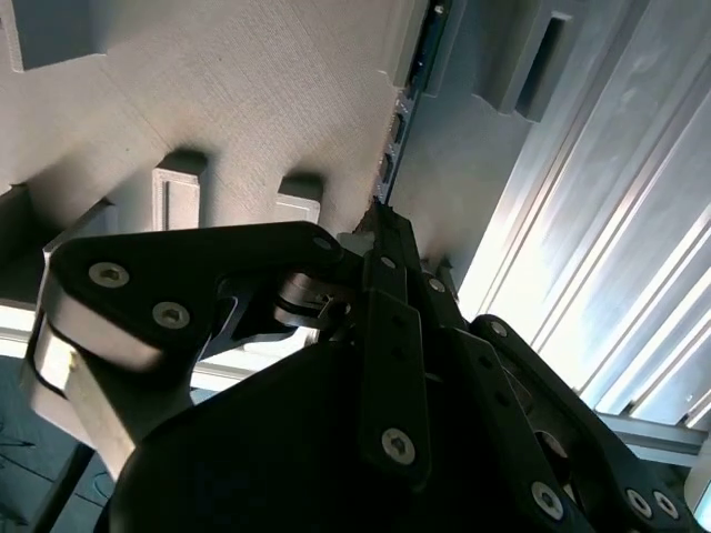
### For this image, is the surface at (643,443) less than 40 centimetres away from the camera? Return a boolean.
true

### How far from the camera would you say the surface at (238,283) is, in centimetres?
9.6 centimetres

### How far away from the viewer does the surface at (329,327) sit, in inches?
4.5 inches

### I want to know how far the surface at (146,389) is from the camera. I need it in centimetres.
7.4 centimetres

